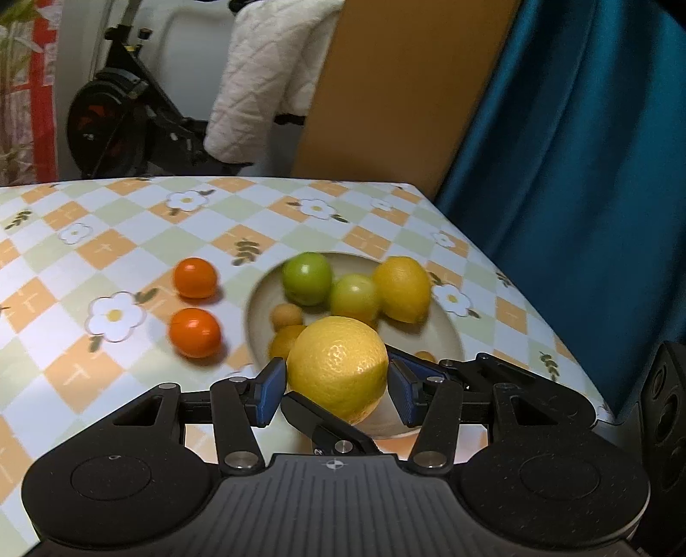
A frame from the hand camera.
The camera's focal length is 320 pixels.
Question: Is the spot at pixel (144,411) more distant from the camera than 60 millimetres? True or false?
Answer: True.

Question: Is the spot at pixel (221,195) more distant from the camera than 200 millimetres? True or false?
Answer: True.

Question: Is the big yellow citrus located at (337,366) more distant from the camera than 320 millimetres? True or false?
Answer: False.

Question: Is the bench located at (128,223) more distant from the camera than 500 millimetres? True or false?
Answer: False.

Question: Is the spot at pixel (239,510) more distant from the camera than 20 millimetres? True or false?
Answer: True.

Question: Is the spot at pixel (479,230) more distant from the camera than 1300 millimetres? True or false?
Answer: False.

